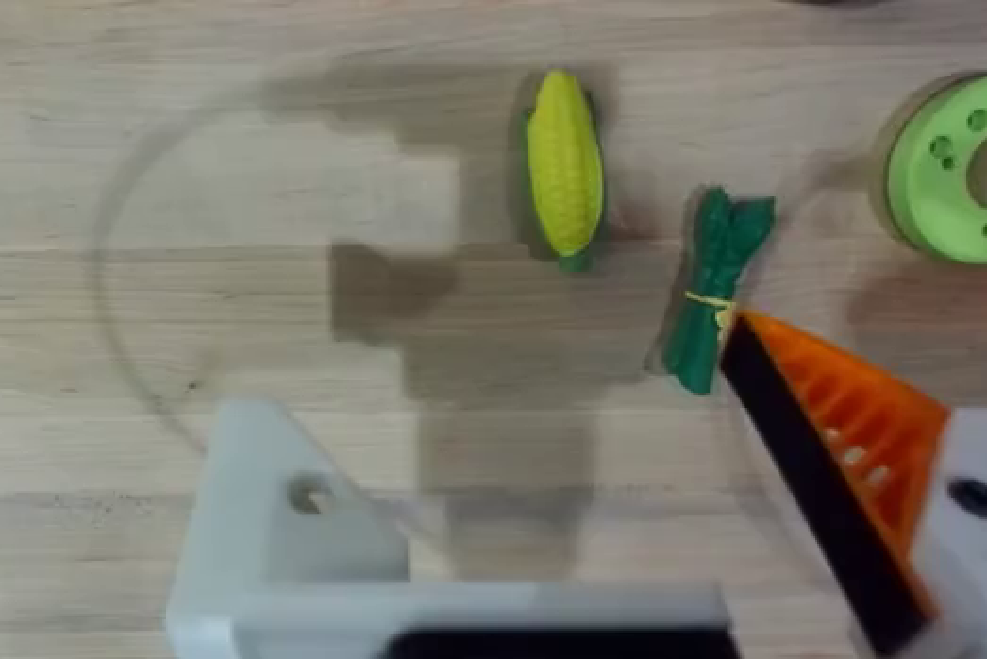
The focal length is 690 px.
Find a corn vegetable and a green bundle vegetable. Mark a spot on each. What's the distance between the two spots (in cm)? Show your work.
Corn vegetable: pixel (563, 159), depth: about 33.0 cm
Green bundle vegetable: pixel (714, 289), depth: about 35.3 cm
Offset across the image: about 10.3 cm
Depth offset = 35.3 - 33.0 = 2.3 cm
Total distance = sqrt(offset across the image^2 + depth offset^2) = sqrt(10.3^2 + 2.3^2) = 10.6 cm
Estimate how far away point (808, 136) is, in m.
0.359
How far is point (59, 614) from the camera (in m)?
0.386
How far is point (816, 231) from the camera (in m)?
0.363
